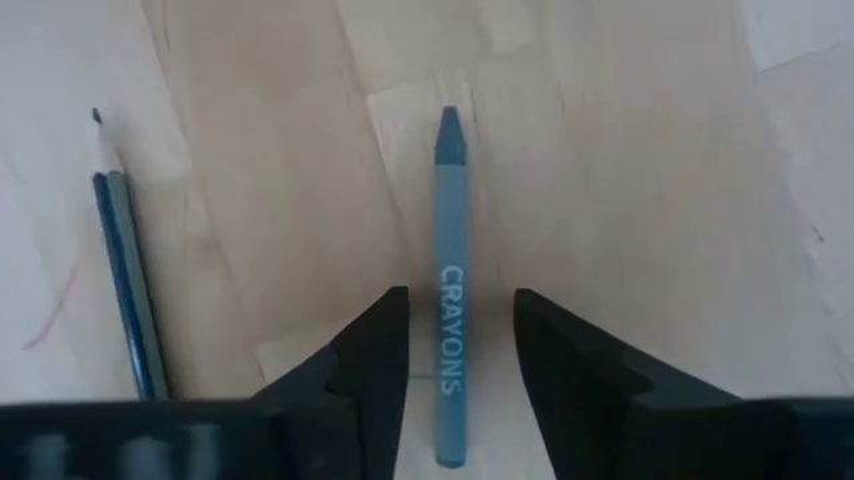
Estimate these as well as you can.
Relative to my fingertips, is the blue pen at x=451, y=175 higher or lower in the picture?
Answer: higher
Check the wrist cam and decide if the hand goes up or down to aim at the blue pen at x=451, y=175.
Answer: up
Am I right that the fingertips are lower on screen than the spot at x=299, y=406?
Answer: no
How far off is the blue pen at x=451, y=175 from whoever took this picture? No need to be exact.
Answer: approx. 11 centimetres
